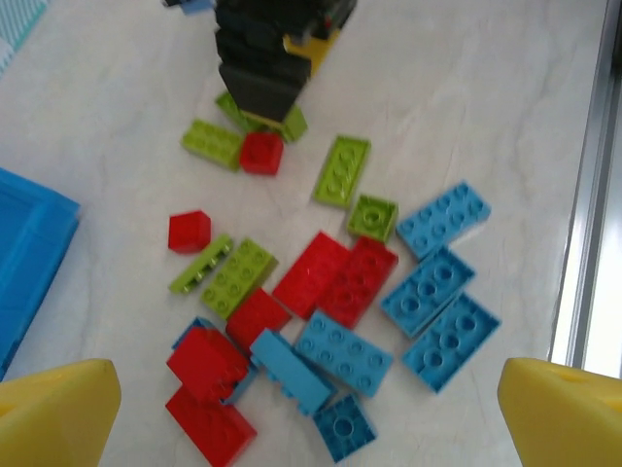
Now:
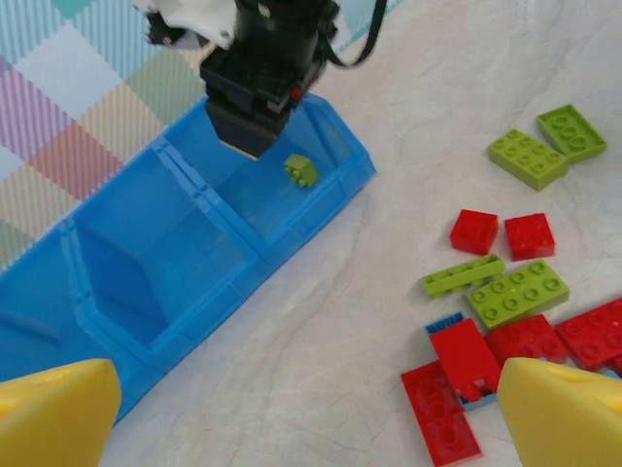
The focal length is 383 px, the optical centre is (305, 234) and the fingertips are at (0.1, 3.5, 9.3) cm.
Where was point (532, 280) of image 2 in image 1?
[243, 261]
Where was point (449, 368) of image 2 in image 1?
[190, 382]
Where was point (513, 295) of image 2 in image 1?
[233, 281]
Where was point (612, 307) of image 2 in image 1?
[305, 256]
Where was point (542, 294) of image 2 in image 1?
[254, 269]
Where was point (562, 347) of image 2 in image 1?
[280, 310]
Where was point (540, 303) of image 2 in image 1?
[255, 278]
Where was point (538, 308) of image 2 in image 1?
[257, 283]
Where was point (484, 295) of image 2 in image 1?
[211, 291]
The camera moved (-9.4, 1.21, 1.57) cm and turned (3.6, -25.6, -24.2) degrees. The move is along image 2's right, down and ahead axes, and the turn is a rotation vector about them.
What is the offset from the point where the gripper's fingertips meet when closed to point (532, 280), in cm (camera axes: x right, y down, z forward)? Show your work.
Match in image 1: (243, 261)
Lens distortion: small
With the camera's turn undone = (243, 261) rotated by (-3.6, 25.6, 24.2) degrees = (401, 294)
Disparity in x = 401 − 532 = -131 px
Pixels from centre = 401 − 305 = 96 px
Depth = (focal length × move right − pixels from centre × move ahead) ÷ disparity = (383 × (-9.4) − 96 × 1.57) ÷ (-131) = (-3600.2 − 150.72) ÷ (-131) = -3750.92 ÷ (-131) = 28.6 cm
Right of the camera ≈ 17.1 cm
Down from the camera ≈ 3.5 cm
Offset = (right, down, depth) − fingertips = (17.1, 3.5, 28.6) − (0.1, 3.5, 9.3) = (17.0, 0.0, 19.3) cm
Would the fingertips close on that exact spot? no
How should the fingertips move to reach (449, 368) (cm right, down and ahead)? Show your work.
Match in image 1: (190, 382)
Lens distortion: small
With the camera's turn undone = (190, 382) rotated by (-3.6, 25.6, 24.2) degrees = (306, 376)
Disparity in x = 306 − 449 = -143 px
Pixels from centre = 306 − 305 = 1 px
Depth = (focal length × move right − pixels from centre × move ahead) ÷ disparity = (383 × (-9.4) − 1 × 1.57) ÷ (-143) = (-3600.2 − 1.57) ÷ (-143) = -3601.77 ÷ (-143) = 25.2 cm
Right of the camera ≈ 9.6 cm
Down from the camera ≈ 8.9 cm
Offset = (right, down, depth) − fingertips = (9.6, 8.9, 25.2) − (0.1, 3.5, 9.3) = (9.5, 5.4, 15.9) cm
Would the fingertips close on that exact spot? no
